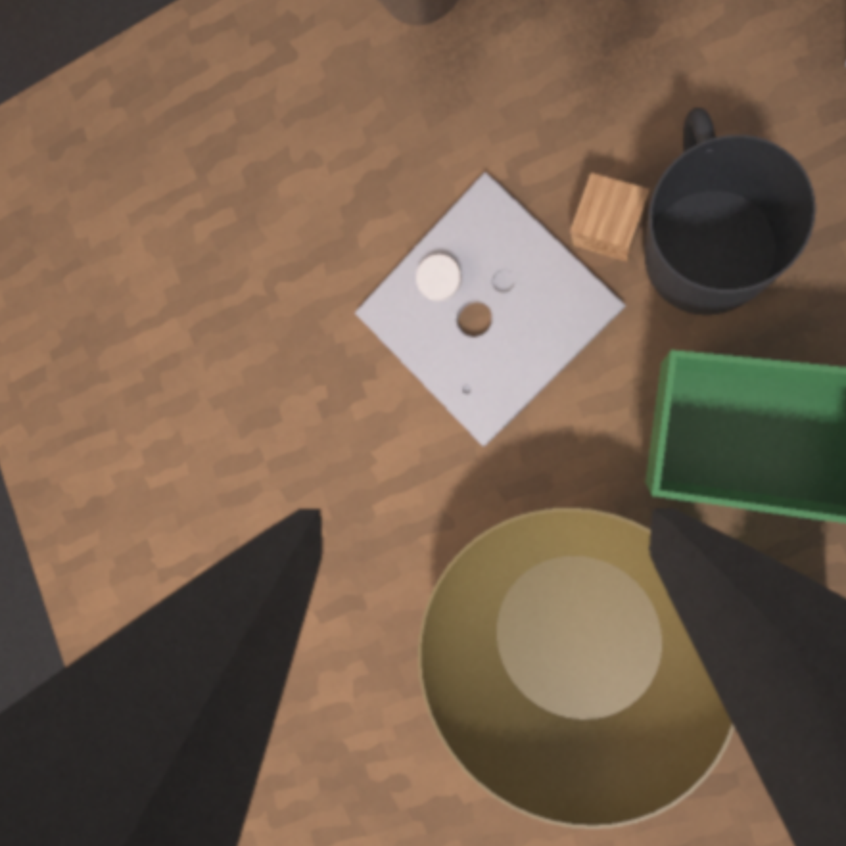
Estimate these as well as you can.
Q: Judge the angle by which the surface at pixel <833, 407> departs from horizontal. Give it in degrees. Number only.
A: 0
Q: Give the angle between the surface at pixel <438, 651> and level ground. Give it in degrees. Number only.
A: 65
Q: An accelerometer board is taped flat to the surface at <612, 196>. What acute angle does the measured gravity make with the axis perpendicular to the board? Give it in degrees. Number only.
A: 0
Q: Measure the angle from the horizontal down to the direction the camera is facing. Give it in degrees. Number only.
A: 74
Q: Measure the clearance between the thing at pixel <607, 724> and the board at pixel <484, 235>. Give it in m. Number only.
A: 0.06
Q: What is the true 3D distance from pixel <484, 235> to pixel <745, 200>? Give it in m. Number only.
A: 0.16
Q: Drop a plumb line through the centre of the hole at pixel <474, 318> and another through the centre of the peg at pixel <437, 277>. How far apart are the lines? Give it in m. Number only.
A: 0.04
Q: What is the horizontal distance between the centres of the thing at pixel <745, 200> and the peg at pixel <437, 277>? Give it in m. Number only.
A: 0.17
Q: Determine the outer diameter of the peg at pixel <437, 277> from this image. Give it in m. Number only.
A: 0.03
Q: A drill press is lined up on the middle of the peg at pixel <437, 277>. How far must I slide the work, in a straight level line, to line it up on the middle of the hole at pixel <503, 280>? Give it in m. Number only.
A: 0.04
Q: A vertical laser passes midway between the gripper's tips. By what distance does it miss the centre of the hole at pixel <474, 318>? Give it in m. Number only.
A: 0.11
